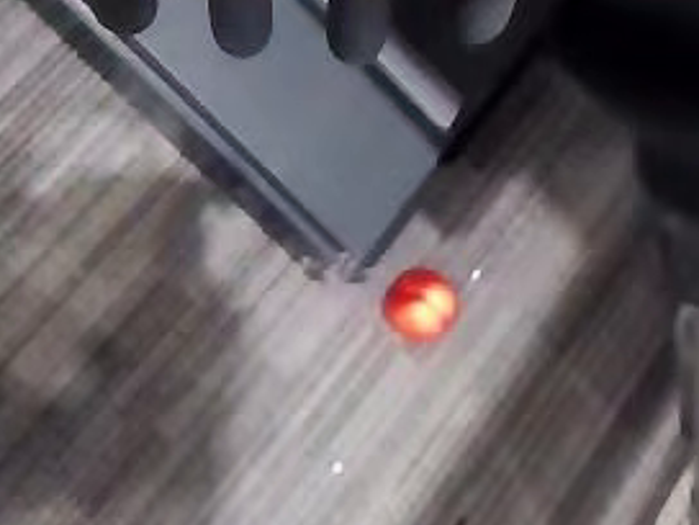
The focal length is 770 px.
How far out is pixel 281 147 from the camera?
0.513 meters

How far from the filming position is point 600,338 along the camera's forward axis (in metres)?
0.785

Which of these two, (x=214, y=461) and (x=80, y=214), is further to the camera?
(x=214, y=461)

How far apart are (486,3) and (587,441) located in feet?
2.259

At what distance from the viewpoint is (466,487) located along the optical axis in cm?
73.1

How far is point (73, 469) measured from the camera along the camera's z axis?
59.7 centimetres

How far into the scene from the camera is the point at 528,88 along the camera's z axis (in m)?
0.746

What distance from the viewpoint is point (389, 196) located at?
547 mm

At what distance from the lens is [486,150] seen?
0.730 meters

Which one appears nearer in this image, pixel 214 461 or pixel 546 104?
pixel 214 461

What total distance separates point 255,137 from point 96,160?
0.513 feet

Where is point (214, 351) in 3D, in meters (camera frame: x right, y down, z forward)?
(-0.109, 0.071, 0.636)

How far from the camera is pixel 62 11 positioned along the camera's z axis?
22.53 inches

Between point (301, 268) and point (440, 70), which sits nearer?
point (440, 70)

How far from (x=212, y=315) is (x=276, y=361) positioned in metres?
0.068

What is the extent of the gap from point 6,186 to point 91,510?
25.3 cm

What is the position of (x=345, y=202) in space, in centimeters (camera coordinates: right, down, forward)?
(-0.2, -4.2, 53.3)

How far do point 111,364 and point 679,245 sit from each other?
0.568 m

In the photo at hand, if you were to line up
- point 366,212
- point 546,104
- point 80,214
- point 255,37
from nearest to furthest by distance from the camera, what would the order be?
point 255,37, point 366,212, point 80,214, point 546,104

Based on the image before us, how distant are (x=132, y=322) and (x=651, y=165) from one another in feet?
1.863

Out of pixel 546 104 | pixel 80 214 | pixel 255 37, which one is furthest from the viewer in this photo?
pixel 546 104

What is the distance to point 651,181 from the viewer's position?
8.2 cm

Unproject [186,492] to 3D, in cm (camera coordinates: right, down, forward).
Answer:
(-13.0, 18.2, 63.1)
